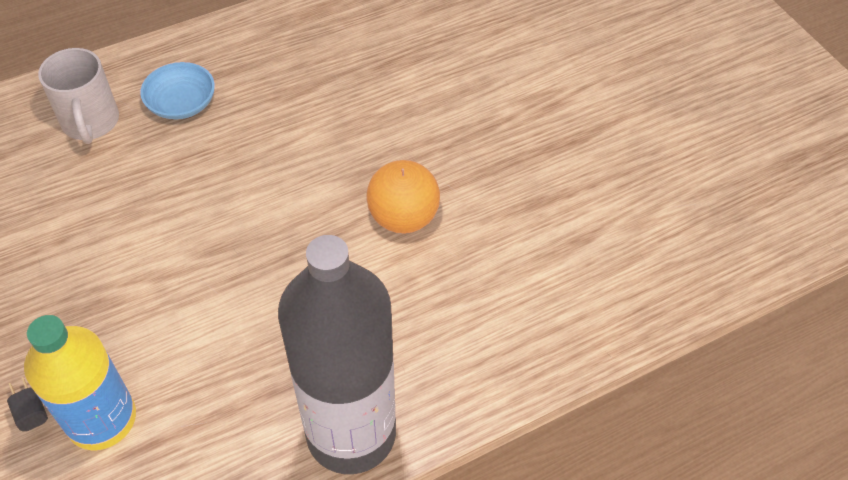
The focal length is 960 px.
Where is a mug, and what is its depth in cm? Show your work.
Location: (83, 103)
Opposite edges: (61, 51), (99, 136)
Apparent size = sqrt((99 - 61)**2 + (136 - 51)**2) = 93 px
Real size ~ 10.6 cm
Depth = focal length * real size / apparent size = 960 * 10.6 / 93 = 109.4 cm
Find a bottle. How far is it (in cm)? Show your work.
Location: (78, 383)
Opposite edges: (44, 403), (109, 357)
Apparent size = sqrt((109 - 44)**2 + (403 - 357)**2) = 80 px
Real size ~ 6.7 cm
Depth = focal length * real size / apparent size = 960 * 6.7 / 80 = 80.4 cm
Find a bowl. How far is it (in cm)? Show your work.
Location: (177, 90)
Opposite edges: (141, 90), (213, 90)
Apparent size = 213 - 141 = 72 px
Real size ~ 8.6 cm
Depth = focal length * real size / apparent size = 960 * 8.6 / 72 = 114.7 cm
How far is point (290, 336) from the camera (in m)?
0.726
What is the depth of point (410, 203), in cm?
101.6
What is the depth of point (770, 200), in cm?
110.2
